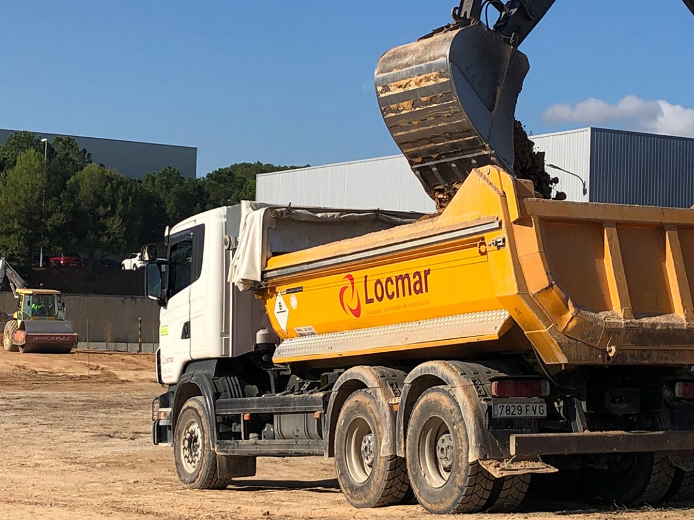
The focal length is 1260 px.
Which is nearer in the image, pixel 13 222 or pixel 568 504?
pixel 568 504

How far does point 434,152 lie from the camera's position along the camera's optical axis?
38.1 feet

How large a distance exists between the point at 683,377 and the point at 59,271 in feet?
209

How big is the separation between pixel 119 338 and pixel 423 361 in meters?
56.4

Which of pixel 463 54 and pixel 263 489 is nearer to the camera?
pixel 463 54

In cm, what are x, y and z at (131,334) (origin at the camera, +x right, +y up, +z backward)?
(-1108, -387, -6598)

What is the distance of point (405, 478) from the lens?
34.4 ft

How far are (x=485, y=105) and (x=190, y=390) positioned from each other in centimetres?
502

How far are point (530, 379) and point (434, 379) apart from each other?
2.67 feet

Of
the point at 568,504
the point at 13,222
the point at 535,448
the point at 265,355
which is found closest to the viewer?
the point at 535,448

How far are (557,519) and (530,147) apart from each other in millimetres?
3947

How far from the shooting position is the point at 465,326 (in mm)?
9719

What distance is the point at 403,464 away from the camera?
10437 millimetres

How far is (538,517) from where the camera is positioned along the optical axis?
31.0 feet

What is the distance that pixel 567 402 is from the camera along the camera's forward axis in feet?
32.1

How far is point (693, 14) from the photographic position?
12.6 metres

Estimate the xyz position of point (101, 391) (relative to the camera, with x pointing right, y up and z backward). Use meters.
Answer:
(-6.43, -3.47, -33.67)

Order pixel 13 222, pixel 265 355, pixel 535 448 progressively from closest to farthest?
pixel 535 448
pixel 265 355
pixel 13 222

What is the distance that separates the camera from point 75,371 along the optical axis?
41.4 meters

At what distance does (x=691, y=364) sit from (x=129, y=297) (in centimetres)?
5941

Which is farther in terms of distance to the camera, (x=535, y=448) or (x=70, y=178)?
(x=70, y=178)

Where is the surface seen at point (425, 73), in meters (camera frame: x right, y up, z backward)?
(0.70, 1.66, -11.22)

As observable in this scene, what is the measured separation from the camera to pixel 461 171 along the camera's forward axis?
11433 mm
